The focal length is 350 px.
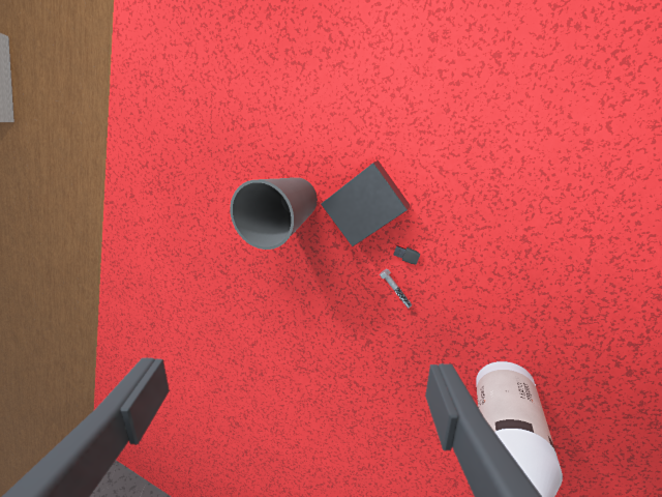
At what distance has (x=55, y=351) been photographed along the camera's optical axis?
212.3 centimetres

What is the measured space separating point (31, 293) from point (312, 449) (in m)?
2.219

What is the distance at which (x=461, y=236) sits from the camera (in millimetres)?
391

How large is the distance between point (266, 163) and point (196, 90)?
127 millimetres

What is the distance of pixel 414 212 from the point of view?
0.399 m

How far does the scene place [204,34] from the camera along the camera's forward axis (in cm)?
41.1

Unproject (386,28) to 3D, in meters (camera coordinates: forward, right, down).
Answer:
(0.349, 0.056, -0.221)

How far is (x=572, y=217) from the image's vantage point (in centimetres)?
35.0

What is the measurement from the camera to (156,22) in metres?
0.425

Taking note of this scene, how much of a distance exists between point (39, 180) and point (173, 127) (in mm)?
1712

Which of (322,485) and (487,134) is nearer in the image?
(487,134)

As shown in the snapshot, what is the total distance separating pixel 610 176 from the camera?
0.329m

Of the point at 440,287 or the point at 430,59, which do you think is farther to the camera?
the point at 440,287

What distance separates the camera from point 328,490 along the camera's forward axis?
0.600 meters

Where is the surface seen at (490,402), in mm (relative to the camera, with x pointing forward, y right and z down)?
(375, 172, 166)

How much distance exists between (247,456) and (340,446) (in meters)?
0.200

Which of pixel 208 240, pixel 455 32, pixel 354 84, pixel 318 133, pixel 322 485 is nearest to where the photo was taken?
pixel 455 32
